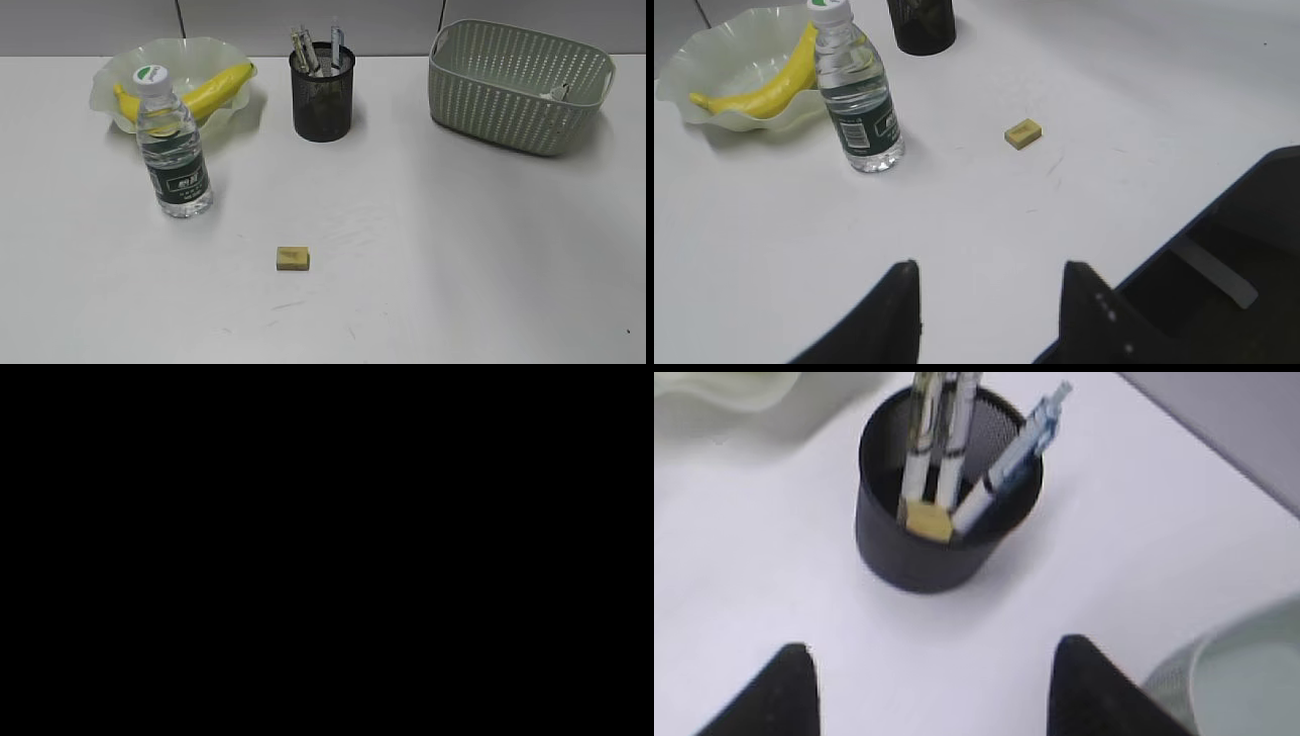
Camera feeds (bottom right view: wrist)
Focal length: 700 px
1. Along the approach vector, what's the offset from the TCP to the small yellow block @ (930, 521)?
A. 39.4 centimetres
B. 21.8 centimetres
B. 21.8 centimetres
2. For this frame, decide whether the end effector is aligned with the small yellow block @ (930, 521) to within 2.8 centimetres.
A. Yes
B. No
B. No
